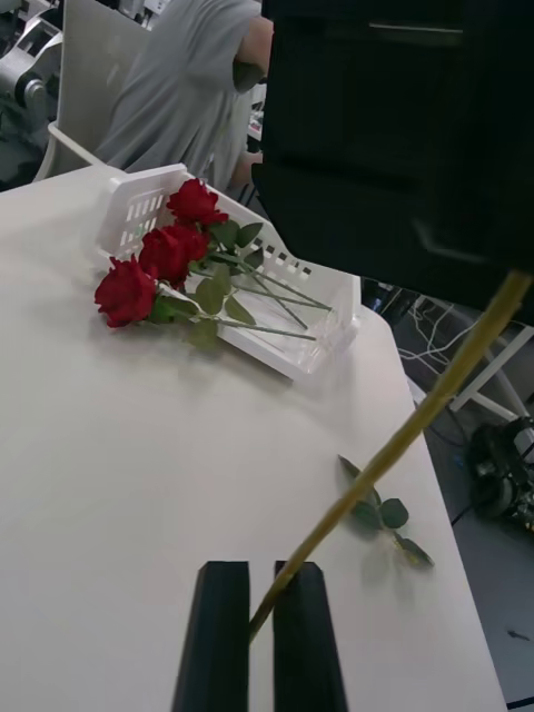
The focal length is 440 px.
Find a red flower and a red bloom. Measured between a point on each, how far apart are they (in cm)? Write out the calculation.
Red flower: at (125, 293), depth ≈ 48.7 cm
Red bloom: at (160, 253), depth ≈ 57.4 cm
Gap across the image ≈ 6.8 cm
Depth gap = 57.4 − 48.7 = 8.7 cm
Total distance = √(gap across the image² + depth gap²) = √(6.8² + 8.7²) = 11.0 cm
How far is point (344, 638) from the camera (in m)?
0.351
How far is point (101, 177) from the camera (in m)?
0.840
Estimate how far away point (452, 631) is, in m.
0.411
